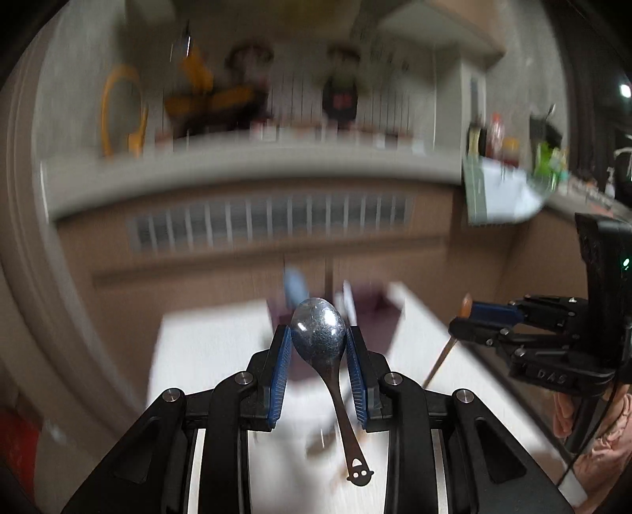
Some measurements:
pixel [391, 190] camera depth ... 48 centimeters
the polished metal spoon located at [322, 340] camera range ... 12 centimeters
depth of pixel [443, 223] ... 56 centimeters
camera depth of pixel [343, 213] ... 47 centimeters
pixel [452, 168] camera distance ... 47 centimeters
